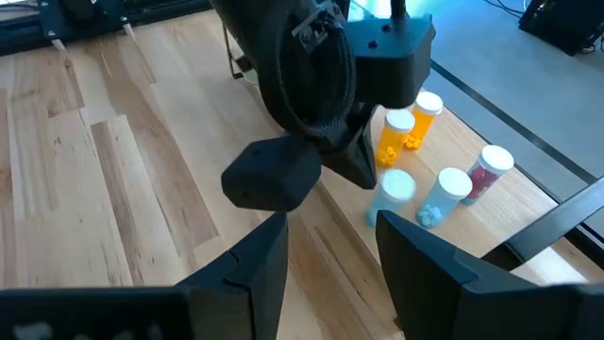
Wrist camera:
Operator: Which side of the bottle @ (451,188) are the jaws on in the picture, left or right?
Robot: Left.
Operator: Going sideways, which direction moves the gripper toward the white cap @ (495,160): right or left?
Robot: Right.
